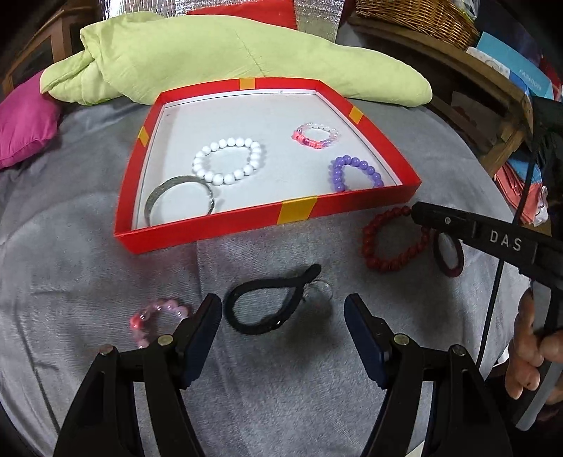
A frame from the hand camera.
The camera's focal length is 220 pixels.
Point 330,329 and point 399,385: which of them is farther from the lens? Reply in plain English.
That would be point 330,329.
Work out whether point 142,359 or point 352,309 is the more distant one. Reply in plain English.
Point 352,309.
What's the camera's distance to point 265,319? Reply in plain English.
About 5.1 inches.
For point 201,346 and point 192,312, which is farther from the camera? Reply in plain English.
That would be point 192,312.
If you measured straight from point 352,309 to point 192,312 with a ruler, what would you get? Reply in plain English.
Somewhere around 3.8 inches.
